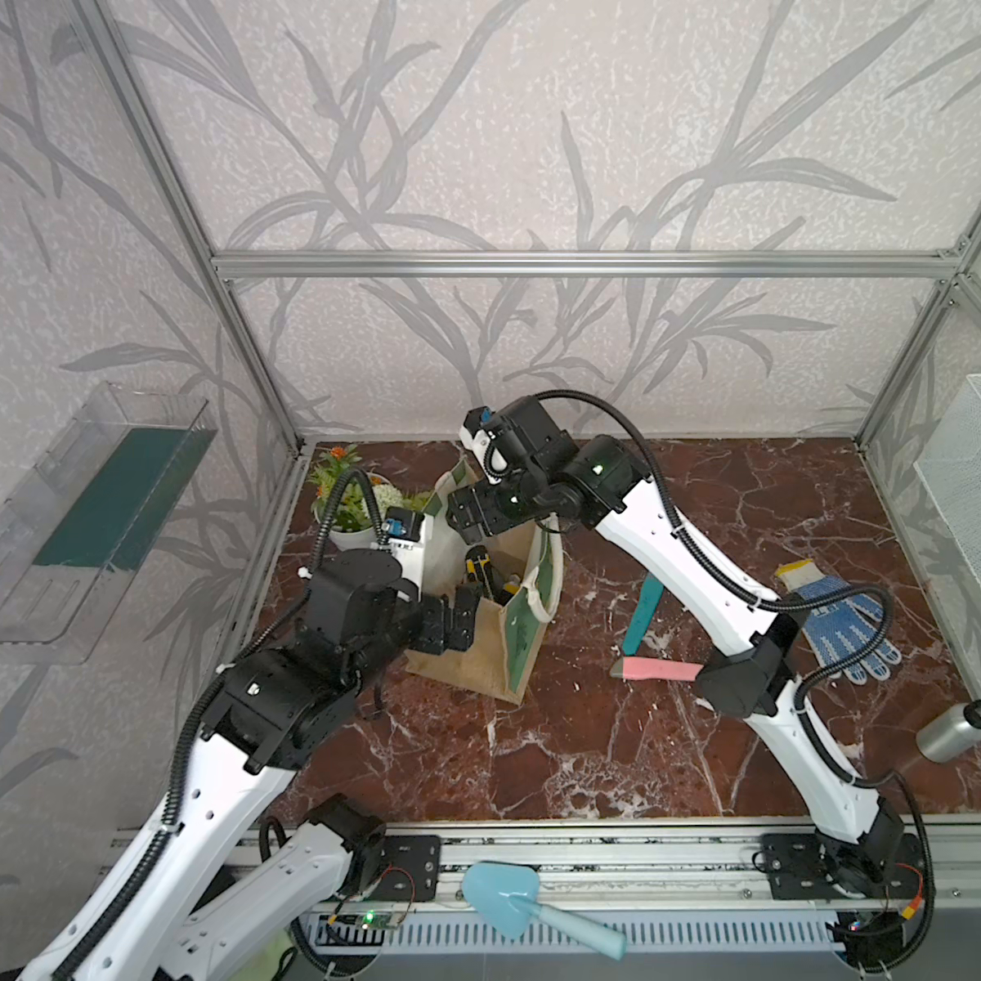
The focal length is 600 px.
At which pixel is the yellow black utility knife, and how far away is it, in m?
(478, 561), 0.990 m
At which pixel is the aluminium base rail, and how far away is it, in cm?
(386, 865), 74.6 cm
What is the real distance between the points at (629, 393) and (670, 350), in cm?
11.9
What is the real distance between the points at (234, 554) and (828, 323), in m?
1.14
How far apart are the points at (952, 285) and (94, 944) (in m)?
1.27
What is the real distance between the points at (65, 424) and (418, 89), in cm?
60.5
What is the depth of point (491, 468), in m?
0.69
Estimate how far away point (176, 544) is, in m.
0.92
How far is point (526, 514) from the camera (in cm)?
67.3
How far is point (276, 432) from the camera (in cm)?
121.1
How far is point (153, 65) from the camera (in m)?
0.76
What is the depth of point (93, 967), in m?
0.38
